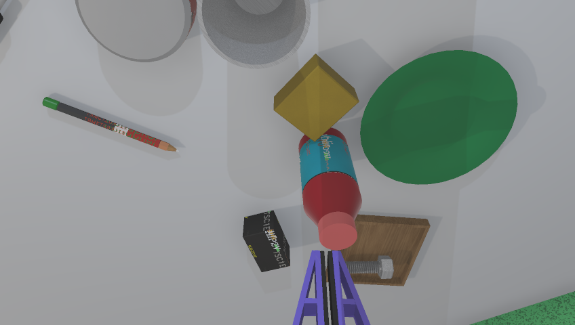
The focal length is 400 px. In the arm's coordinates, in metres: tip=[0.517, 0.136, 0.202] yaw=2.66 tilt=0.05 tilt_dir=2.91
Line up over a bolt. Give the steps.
Bolt: at (373, 267)
Where the gripper would land: (298, 46)
Gap right in the image ≈ 0.102 m
Gap up in the image ≈ -0.305 m
Image right, in the arm's axes = (cos(yaw), sin(yaw)) = (cos(2.66), sin(2.66)) = (-0.886, 0.463)
Image up, in the arm's axes = (-sin(yaw), cos(yaw)) = (-0.463, -0.886)
Move = gap right × image right + gap up × image up = 0.102 × (-0.886, 0.463) + (-0.305) × (-0.463, -0.886) = (0.051, 0.317) m
New position = tip + move = (0.517, 0.136) + (0.051, 0.317) = (0.568, 0.453) m
Distance to move = √(0.051² + 0.317²) = 0.321 m
Lined up to begin with (within 0.02 m)? 0.321 ≥ 0.02, so no
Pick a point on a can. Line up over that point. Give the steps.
Can: at (138, 26)
Where the gripper would land: (298, 46)
Gap right in the image ≈ -0.119 m
Gap up in the image ≈ -0.001 m
Image right, in the arm's axes = (cos(yaw), sin(yaw)) = (cos(2.66), sin(2.66)) = (-0.886, 0.463)
Image up, in the arm's axes = (-sin(yaw), cos(yaw)) = (-0.463, -0.886)
Move = gap right × image right + gap up × image up = -0.119 × (-0.886, 0.463) + (-0.001) × (-0.463, -0.886) = (0.106, -0.054) m
New position = tip + move = (0.517, 0.136) + (0.106, -0.054) = (0.623, 0.082) m
Distance to move = √(0.106² + (-0.054)²) = 0.119 m
Lined up to begin with (within 0.02 m)? 0.119 ≥ 0.02, so no
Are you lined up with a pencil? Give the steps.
Pencil: at (106, 124)
Where the gripper would land: (298, 46)
Gap right in the image ≈ -0.178 m
Gap up in the image ≈ -0.103 m
Image right, in the arm's axes = (cos(yaw), sin(yaw)) = (cos(2.66), sin(2.66)) = (-0.886, 0.463)
Image up, in the arm's axes = (-sin(yaw), cos(yaw)) = (-0.463, -0.886)
Move = gap right × image right + gap up × image up = -0.178 × (-0.886, 0.463) + (-0.103) × (-0.463, -0.886) = (0.205, 0.009) m
New position = tip + move = (0.517, 0.136) + (0.205, 0.009) = (0.722, 0.145) m
Distance to move = √(0.205² + 0.009²) = 0.205 m
Lined up (within 0.02 m)? 0.205 ≥ 0.02, so no
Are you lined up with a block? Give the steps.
Block: at (315, 98)
Where the gripper would land: (298, 46)
Gap right in the image ≈ 0.019 m
Gap up in the image ≈ -0.067 m
Image right, in the arm's axes = (cos(yaw), sin(yaw)) = (cos(2.66), sin(2.66)) = (-0.886, 0.463)
Image up, in the arm's axes = (-sin(yaw), cos(yaw)) = (-0.463, -0.886)
Move = gap right × image right + gap up × image up = 0.019 × (-0.886, 0.463) + (-0.067) × (-0.463, -0.886) = (0.014, 0.068) m
New position = tip + move = (0.517, 0.136) + (0.014, 0.068) = (0.531, 0.204) m
Distance to move = √(0.014² + 0.068²) = 0.069 m
Lined up (within 0.02 m)? 0.069 ≥ 0.02, so no
